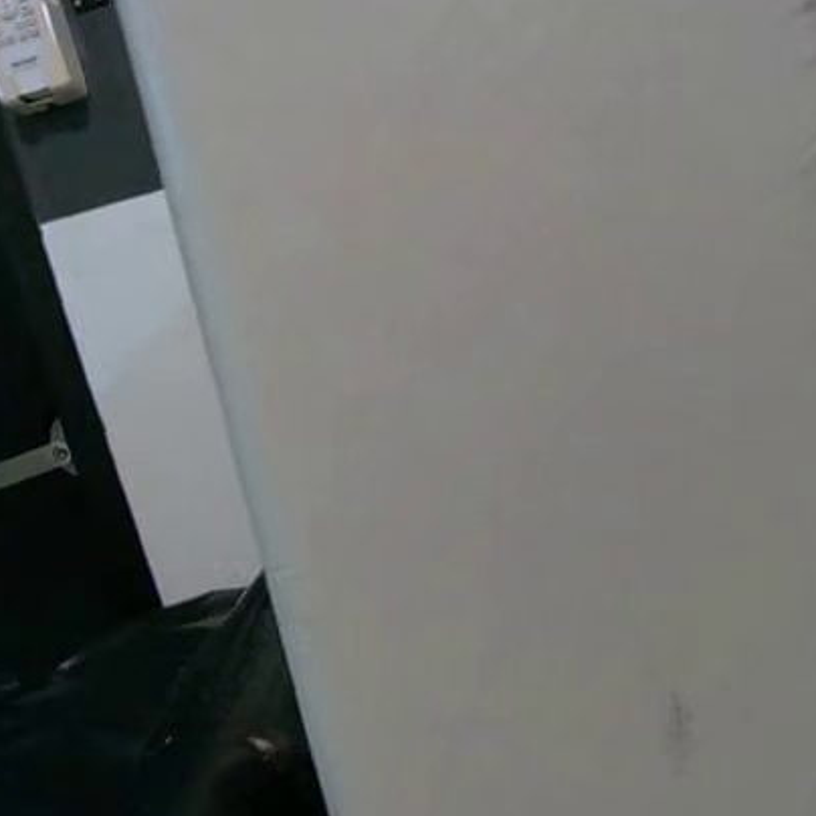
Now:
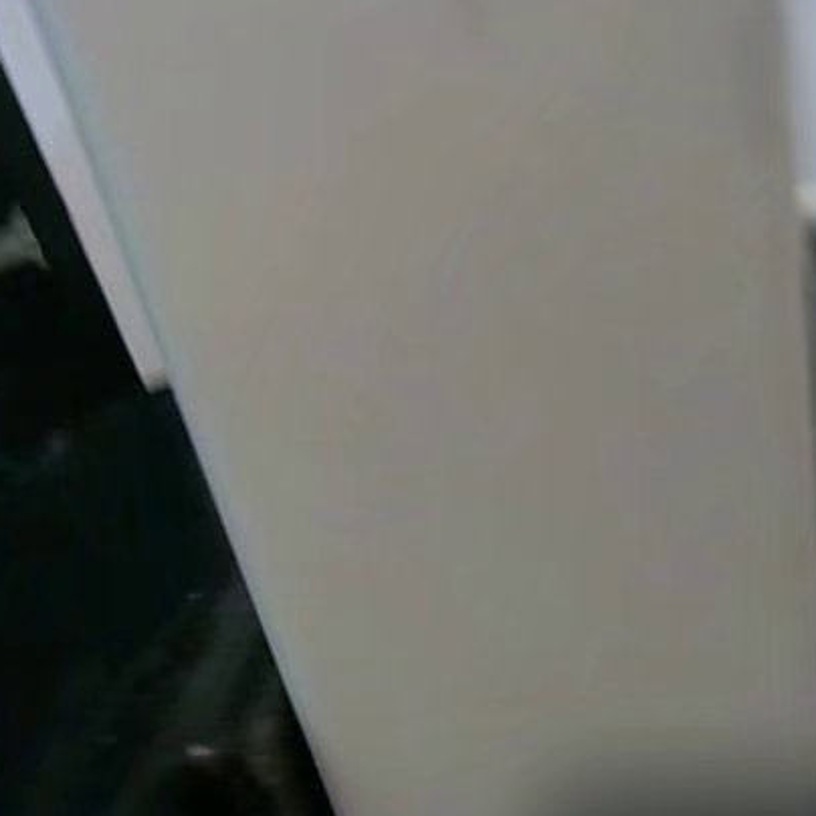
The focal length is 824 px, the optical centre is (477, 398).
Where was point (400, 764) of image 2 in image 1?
out of view
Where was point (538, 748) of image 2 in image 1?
out of view
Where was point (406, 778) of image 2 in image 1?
out of view
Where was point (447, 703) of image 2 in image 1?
out of view
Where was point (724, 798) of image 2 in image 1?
out of view
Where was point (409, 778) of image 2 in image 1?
out of view
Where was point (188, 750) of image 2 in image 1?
on the gripper
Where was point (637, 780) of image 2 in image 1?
out of view
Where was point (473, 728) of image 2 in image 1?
out of view
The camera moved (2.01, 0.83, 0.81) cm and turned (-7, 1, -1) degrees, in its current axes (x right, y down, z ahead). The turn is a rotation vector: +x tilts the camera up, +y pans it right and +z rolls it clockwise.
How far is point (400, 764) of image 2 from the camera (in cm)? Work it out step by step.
Match in image 1: out of view, so can't triangulate
Depth by eye ≈ 6.1 cm
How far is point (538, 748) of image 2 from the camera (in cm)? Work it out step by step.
Match in image 1: out of view, so can't triangulate
Depth by eye ≈ 6.0 cm
